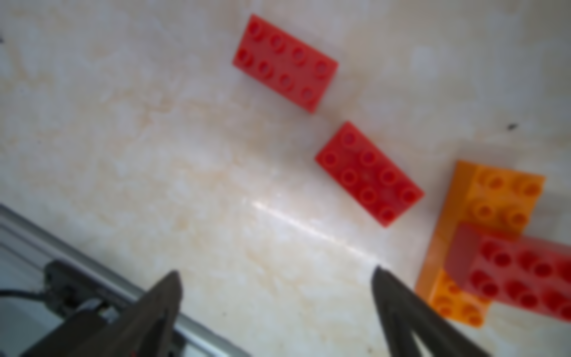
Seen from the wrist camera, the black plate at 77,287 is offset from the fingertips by 0.226 m left.
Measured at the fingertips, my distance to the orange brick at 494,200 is 0.130 m.
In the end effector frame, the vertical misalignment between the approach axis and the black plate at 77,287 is 0.119 m down.
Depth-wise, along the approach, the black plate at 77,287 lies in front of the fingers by 0.081 m.
